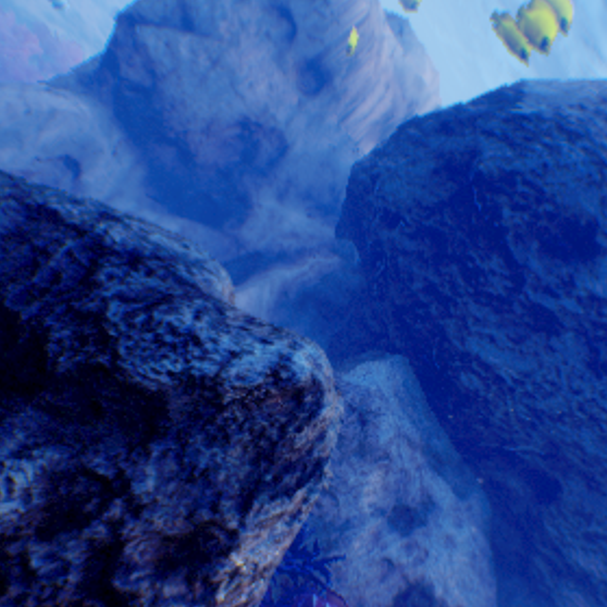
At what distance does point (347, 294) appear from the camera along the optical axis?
8.44m

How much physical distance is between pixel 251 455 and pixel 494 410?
439 cm

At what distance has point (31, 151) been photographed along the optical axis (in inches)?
359

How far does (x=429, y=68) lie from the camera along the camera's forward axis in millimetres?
12547

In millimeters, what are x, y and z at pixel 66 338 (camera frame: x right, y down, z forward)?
(-841, 144, 2557)

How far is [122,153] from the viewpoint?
32.2 ft

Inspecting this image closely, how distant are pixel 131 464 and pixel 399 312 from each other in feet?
17.1

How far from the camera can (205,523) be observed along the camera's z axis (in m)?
2.49

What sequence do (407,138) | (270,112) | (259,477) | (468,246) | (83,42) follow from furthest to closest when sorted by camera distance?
(83,42) → (270,112) → (407,138) → (468,246) → (259,477)

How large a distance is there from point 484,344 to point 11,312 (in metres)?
4.68

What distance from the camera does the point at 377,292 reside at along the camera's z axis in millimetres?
7752

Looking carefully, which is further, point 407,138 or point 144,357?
point 407,138

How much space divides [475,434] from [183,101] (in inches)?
233

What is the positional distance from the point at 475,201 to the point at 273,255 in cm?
316

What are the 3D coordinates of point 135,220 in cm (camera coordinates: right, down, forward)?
(-79, -36, 347)

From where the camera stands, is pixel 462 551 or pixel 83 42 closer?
pixel 462 551

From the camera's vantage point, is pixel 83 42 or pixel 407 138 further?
pixel 83 42

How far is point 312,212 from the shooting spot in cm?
998

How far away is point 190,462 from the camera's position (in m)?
2.44

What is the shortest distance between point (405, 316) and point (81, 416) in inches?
202

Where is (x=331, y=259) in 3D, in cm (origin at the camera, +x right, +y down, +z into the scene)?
(35, -45, 832)

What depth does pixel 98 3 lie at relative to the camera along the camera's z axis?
77.9 ft

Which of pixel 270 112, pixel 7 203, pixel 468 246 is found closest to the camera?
pixel 7 203
